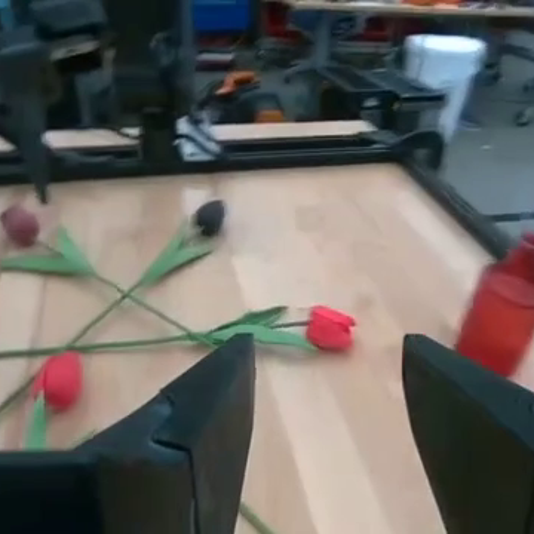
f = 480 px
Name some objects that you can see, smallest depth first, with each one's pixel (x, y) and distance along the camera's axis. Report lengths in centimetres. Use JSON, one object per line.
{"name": "red tulip", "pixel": [60, 381], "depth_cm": 34.9}
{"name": "red tulip", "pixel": [328, 328], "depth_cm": 41.9}
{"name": "white bucket", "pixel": [450, 64], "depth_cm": 273.6}

